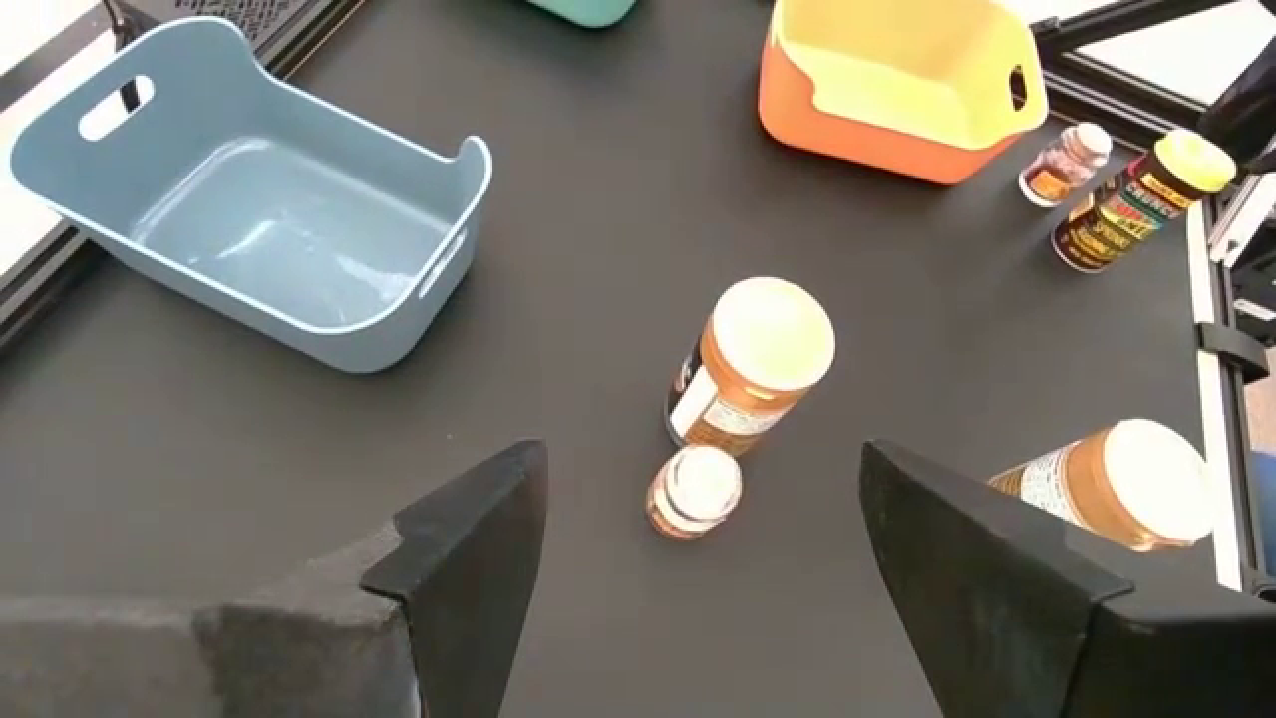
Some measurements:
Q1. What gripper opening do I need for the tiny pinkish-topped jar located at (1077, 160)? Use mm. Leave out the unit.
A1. 40

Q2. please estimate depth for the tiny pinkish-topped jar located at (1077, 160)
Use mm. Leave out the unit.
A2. 495

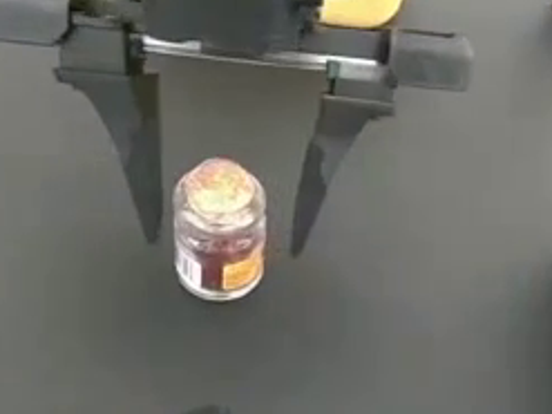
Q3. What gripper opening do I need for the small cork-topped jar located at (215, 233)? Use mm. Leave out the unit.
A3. 41

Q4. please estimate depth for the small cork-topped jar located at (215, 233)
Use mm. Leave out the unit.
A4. 303

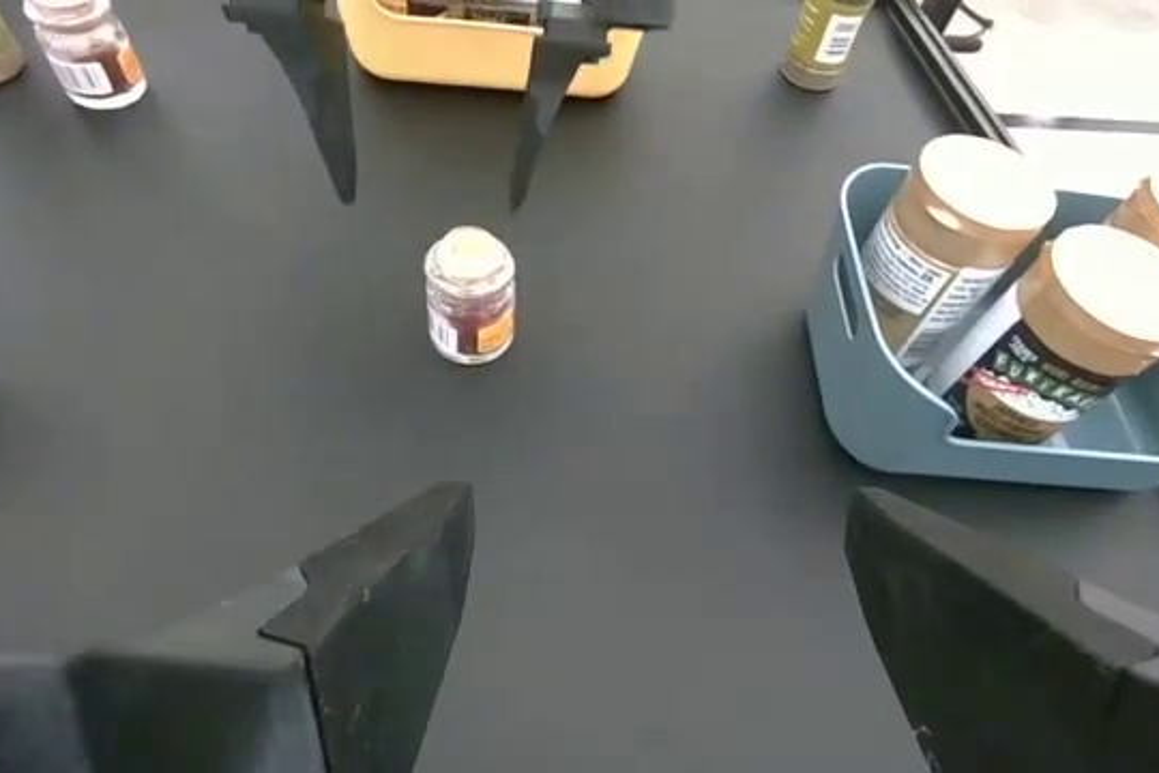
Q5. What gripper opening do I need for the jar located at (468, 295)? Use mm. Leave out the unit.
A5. 40

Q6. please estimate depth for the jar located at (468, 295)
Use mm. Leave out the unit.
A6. 299

